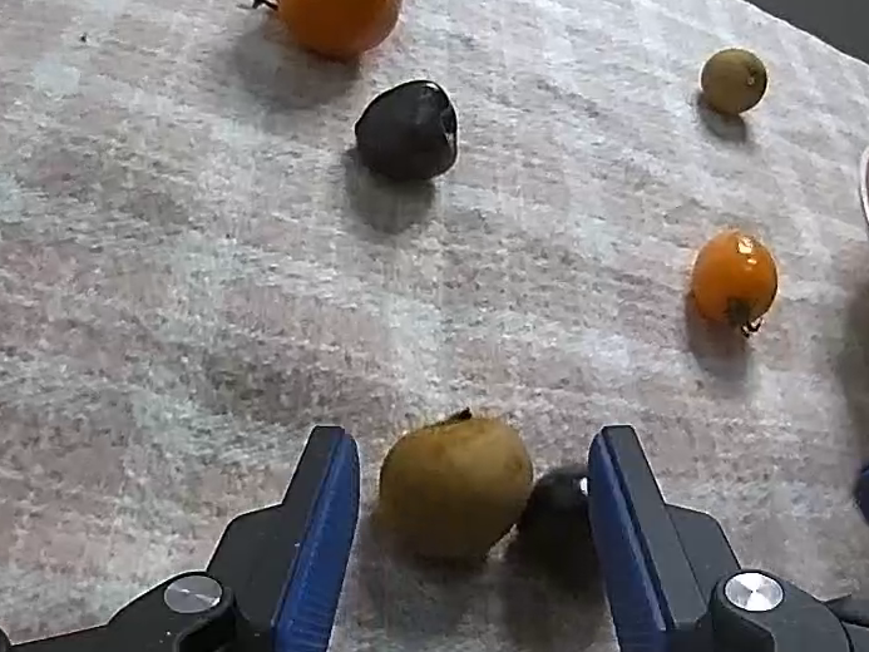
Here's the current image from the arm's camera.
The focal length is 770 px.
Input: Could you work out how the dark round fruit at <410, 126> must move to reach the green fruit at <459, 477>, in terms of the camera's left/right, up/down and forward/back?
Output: 1 cm right, 7 cm down and 6 cm back
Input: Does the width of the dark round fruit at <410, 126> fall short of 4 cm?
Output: yes
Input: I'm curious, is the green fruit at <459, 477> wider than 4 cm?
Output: no
